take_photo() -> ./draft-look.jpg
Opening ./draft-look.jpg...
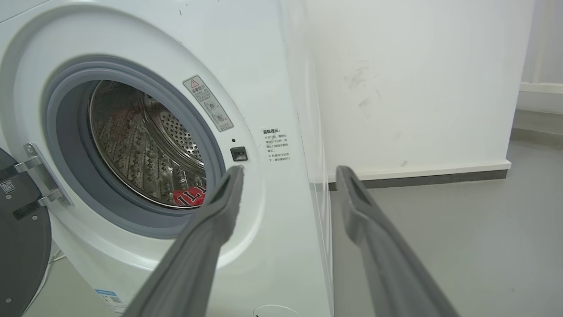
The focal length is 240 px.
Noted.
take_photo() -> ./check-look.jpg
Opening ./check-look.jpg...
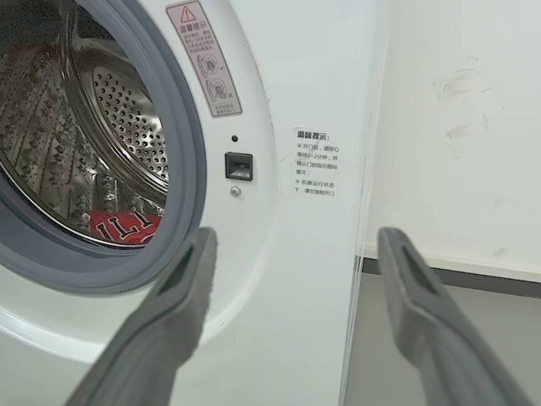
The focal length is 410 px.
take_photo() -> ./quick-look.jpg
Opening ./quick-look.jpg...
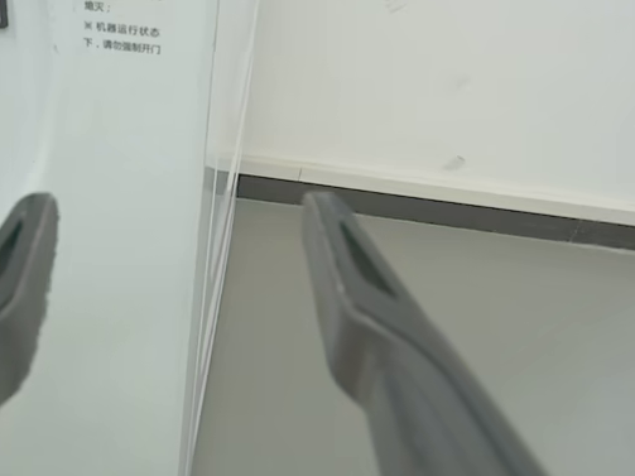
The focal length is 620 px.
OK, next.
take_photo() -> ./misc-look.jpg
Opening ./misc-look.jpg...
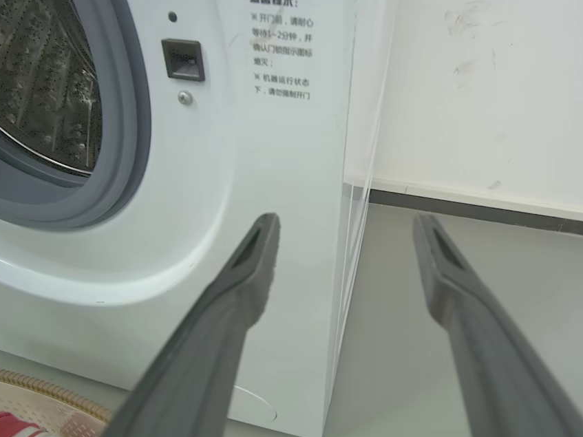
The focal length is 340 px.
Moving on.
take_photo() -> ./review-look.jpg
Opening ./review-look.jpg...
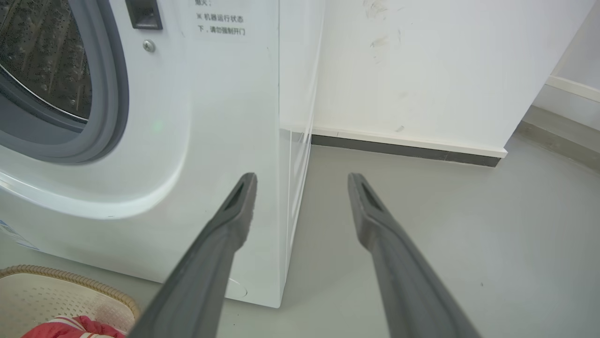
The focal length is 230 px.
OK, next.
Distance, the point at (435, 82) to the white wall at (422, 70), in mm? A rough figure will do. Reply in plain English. ~57 mm
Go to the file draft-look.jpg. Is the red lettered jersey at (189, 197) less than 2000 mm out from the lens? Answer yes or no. yes
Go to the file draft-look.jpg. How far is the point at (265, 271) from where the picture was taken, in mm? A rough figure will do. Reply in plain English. That's 436 mm.
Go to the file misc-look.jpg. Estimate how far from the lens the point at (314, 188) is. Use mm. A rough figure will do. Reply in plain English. Depth: 204 mm.
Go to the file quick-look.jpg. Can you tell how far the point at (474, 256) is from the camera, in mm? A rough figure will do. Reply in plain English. 947 mm from the camera.
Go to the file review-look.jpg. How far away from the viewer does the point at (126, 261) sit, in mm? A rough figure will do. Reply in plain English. The depth is 400 mm.
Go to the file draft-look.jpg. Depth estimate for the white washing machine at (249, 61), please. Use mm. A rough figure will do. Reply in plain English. I'd say 270 mm.
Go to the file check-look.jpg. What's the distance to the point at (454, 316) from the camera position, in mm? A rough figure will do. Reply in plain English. Somewhere near 78 mm.
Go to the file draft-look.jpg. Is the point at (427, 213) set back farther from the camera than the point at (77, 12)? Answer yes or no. yes
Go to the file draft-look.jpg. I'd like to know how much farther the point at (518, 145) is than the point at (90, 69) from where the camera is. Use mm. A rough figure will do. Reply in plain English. About 697 mm.
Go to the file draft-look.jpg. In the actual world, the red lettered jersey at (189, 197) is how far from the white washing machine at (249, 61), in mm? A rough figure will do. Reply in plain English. 450 mm
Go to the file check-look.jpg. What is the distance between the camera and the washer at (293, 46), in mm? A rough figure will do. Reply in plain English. I'd say 262 mm.
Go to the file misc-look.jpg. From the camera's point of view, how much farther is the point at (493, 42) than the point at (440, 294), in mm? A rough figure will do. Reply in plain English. Just about 516 mm.
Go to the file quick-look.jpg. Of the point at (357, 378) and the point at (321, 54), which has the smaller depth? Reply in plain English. The nearer one is the point at (357, 378).
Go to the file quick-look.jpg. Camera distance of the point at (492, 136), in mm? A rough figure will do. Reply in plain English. That's 909 mm.
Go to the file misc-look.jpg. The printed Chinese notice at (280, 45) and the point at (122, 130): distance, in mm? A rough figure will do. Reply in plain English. About 139 mm apart.
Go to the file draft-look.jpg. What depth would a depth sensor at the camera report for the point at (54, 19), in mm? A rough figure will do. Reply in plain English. 300 mm.
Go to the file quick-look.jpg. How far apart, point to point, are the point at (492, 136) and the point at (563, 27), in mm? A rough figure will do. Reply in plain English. Best guess: 163 mm.
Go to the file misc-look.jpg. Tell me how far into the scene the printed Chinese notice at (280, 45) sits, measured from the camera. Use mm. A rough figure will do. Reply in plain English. About 159 mm from the camera.
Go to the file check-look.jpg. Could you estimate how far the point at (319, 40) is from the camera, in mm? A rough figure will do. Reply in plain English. Maybe 255 mm.
